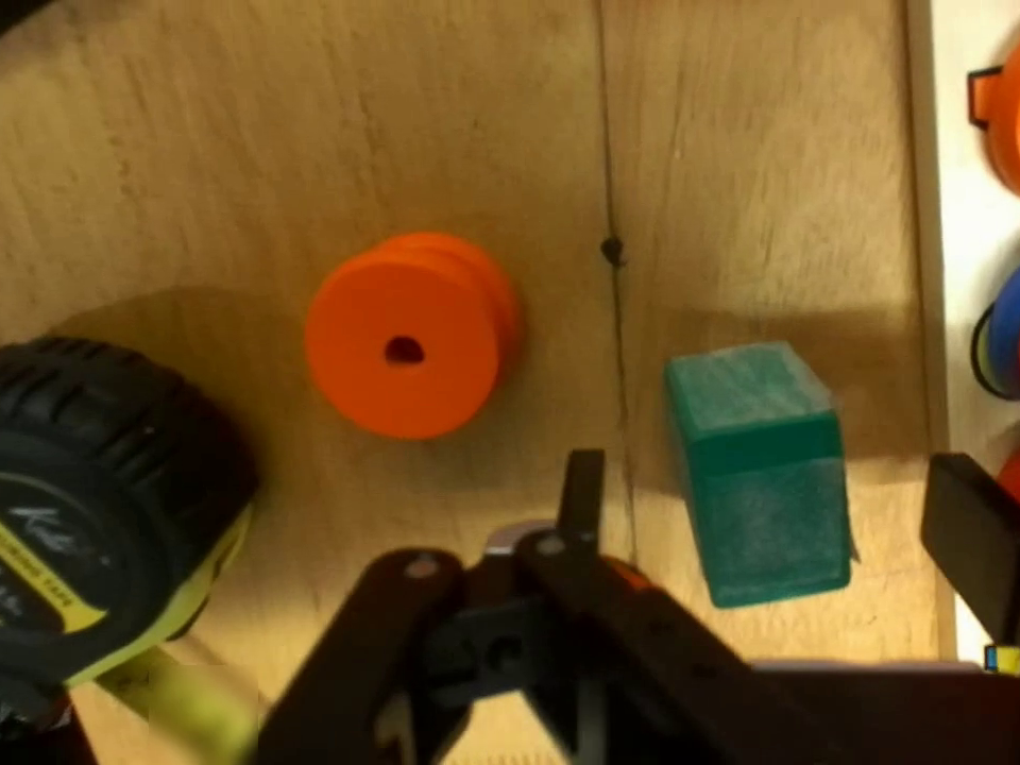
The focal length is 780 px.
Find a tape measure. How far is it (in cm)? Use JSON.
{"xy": [94, 510], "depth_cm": 13.7}
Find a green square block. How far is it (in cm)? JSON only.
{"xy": [764, 485], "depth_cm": 13.8}
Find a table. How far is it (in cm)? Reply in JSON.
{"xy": [315, 128], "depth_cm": 15.0}
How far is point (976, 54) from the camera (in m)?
0.14
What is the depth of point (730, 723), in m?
0.08
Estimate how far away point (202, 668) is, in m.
0.20
